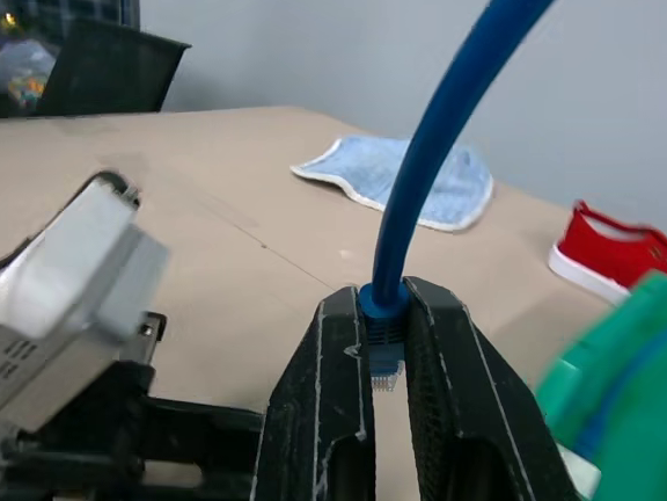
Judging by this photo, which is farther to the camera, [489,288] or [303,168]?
[303,168]

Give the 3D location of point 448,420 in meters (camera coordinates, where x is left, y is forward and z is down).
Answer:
(-0.015, 0.060, 0.023)

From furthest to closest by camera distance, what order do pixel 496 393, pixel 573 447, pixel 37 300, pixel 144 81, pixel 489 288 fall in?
pixel 144 81
pixel 489 288
pixel 573 447
pixel 37 300
pixel 496 393

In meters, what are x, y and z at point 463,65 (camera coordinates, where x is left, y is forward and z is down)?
(-0.018, 0.062, -0.025)

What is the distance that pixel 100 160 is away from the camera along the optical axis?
1.499 ft

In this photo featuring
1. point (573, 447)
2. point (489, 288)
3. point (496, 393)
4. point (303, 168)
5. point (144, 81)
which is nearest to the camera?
point (496, 393)

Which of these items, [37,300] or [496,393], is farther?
[37,300]

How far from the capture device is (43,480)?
11.4cm

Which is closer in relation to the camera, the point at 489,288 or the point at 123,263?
the point at 123,263

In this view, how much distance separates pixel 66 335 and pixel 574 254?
0.408 meters

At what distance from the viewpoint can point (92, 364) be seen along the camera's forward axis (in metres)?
0.104

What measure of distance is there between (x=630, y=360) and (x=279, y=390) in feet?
0.794

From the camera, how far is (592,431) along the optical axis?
0.218 m

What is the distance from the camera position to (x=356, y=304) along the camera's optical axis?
84 mm

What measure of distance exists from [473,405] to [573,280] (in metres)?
0.388

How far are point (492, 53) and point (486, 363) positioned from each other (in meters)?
0.044

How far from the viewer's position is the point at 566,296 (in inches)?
14.66

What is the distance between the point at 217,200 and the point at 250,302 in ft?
0.531

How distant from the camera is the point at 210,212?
0.396 meters

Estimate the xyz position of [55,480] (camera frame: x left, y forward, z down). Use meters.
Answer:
(0.071, 0.115, 0.059)

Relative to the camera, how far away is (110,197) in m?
0.117

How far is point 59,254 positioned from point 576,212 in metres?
0.410

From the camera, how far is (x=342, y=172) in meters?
0.500
